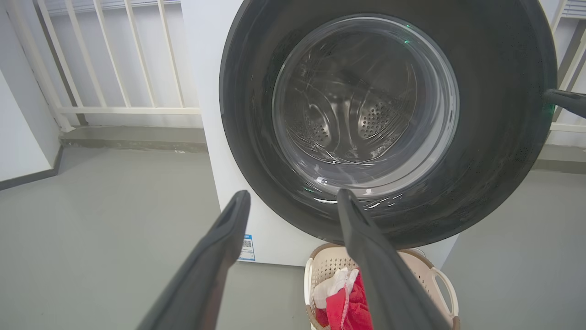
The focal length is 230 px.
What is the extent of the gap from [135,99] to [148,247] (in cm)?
88.9

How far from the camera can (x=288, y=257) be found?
0.609m

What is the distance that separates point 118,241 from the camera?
727mm

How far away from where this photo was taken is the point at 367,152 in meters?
0.476

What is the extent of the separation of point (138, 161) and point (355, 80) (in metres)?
1.295

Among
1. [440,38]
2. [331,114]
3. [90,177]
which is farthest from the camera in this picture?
[90,177]

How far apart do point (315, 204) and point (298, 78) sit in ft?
0.839

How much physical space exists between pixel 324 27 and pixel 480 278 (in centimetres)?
75.6

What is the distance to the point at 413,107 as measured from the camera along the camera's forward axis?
413 mm

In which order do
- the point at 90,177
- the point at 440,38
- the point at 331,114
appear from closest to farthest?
the point at 440,38 → the point at 331,114 → the point at 90,177

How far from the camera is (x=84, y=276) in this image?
23.97 inches

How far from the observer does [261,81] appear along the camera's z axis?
0.389m

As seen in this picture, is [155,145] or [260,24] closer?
[260,24]

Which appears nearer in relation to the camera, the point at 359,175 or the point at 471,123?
the point at 471,123

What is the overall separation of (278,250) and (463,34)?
1.935 feet

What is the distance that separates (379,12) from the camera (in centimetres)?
32.0

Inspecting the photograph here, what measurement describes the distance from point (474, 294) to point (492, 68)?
0.573 m

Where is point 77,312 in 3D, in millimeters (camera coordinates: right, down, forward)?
(-539, 380, 519)

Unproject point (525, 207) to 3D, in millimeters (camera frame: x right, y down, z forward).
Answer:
(959, 197, 882)

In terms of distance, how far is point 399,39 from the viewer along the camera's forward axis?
353 millimetres

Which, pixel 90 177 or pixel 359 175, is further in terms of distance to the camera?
pixel 90 177

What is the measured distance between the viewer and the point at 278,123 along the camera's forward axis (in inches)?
17.80

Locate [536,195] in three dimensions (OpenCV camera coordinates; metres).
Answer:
(1.096, 0.159, 0.956)
